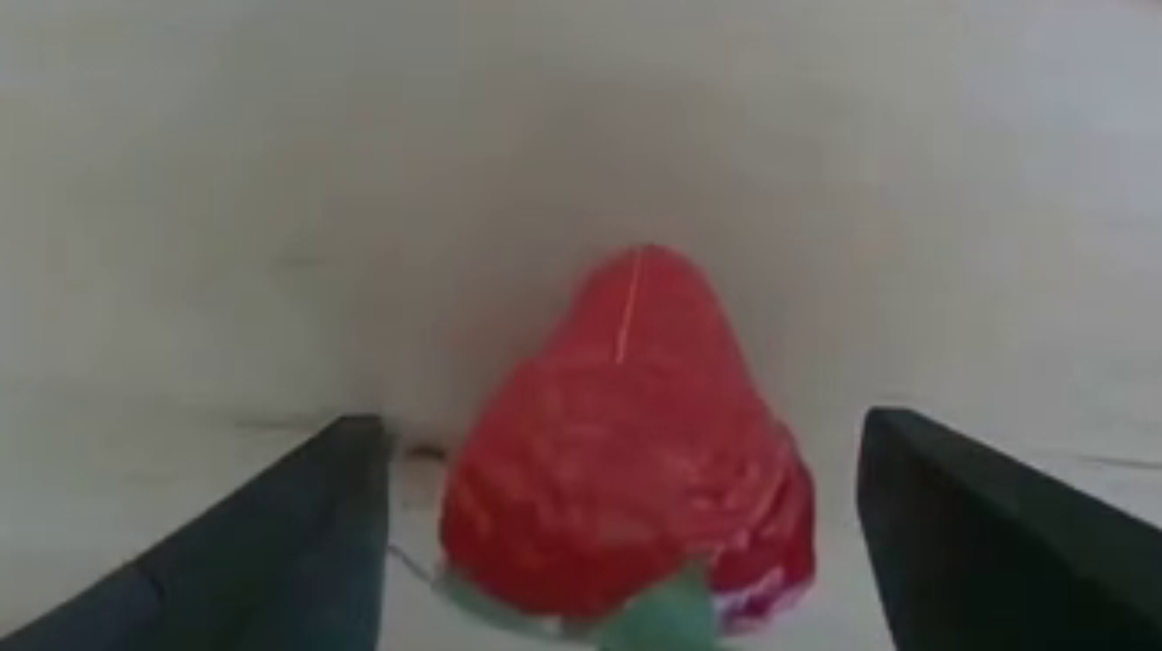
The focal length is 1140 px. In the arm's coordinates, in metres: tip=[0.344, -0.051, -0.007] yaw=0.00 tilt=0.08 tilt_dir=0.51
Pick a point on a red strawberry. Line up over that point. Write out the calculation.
Red strawberry: pixel (617, 463)
Where the gripper would land: (629, 453)
Error right in the picture ≈ -0.004 m
Error up in the picture ≈ 0.009 m
Picture right, in the arm's axes = (cos(yaw), sin(yaw)) = (cos(0.00), sin(0.00)) = (1.000, 0.000)
Picture up, in the arm's axes = (-sin(yaw), cos(yaw)) = (0.000, 1.000)
Move = error right * picture right + error up * picture up = -0.004 * (1.000, 0.000) + 0.009 * (0.000, 1.000) = (-0.004, 0.009) m
Goal = tip + move = (0.344, -0.051) + (-0.004, 0.009) = (0.340, -0.042) m
Length of the move = sqrt((-0.004)^2 + 0.009^2) = 0.010 m
Lined up before the move (within 0.02 m)? 0.010 < 0.02, so yes
